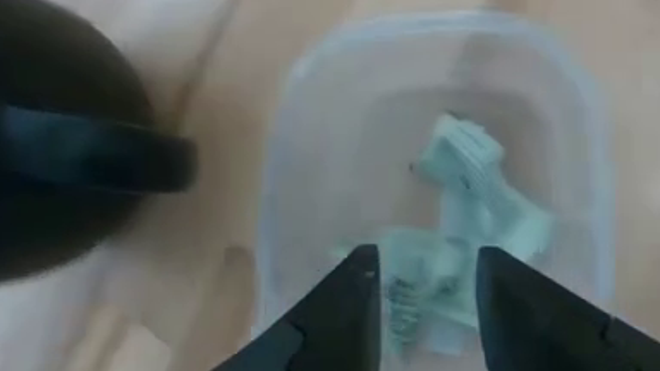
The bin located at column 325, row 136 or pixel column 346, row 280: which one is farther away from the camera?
bin located at column 325, row 136
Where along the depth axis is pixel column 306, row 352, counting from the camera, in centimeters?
6.6
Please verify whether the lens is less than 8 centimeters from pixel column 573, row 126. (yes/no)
No
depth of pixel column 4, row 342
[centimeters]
26.4
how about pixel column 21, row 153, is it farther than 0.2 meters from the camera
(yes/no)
No
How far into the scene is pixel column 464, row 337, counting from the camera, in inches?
7.6
